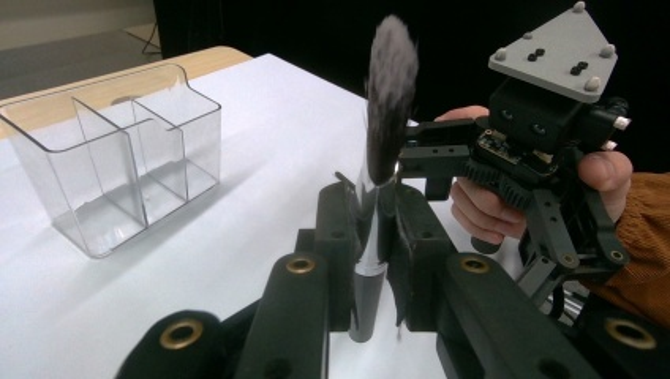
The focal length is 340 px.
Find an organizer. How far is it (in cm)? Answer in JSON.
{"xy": [114, 138], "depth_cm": 21.2}
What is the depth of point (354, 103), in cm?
52.1
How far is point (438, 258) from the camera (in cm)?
7.3
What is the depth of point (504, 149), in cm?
20.0
